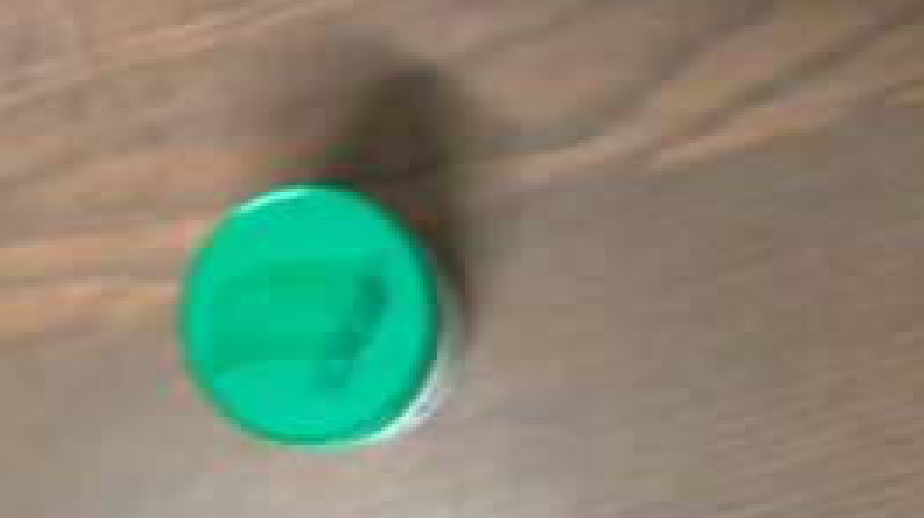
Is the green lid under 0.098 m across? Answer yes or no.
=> Yes
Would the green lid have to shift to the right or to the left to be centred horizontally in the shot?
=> Right
